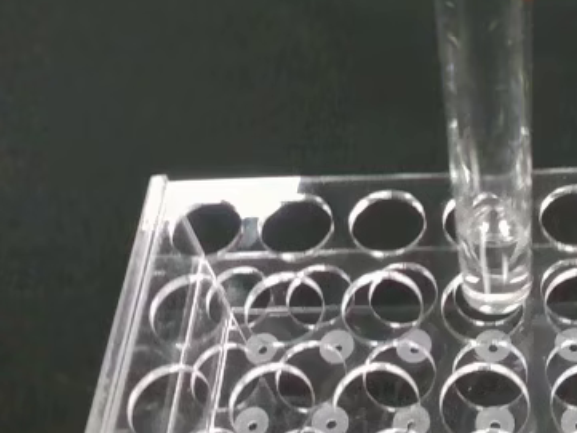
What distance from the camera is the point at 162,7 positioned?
1.390 ft

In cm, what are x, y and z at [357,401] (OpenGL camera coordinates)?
(2.0, -5.4, -28.9)

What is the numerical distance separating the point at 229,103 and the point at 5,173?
8.9 centimetres

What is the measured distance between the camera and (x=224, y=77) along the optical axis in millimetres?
391

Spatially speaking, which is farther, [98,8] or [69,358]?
[98,8]

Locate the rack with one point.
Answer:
(146, 309)

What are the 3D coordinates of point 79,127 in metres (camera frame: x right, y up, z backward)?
(-0.082, 0.035, -0.390)

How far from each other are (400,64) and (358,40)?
0.075 ft

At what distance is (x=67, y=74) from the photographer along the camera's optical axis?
1.343 ft

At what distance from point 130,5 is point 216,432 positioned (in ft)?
0.699

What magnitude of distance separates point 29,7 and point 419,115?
19.1 centimetres

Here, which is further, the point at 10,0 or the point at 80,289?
the point at 10,0

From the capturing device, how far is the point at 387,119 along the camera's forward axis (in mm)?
361

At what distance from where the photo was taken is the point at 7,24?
0.436 metres

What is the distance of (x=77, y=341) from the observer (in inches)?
13.01

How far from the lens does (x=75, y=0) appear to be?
0.437 m

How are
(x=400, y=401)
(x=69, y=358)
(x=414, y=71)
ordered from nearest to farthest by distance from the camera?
(x=400, y=401) → (x=69, y=358) → (x=414, y=71)

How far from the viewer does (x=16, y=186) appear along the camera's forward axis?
377mm
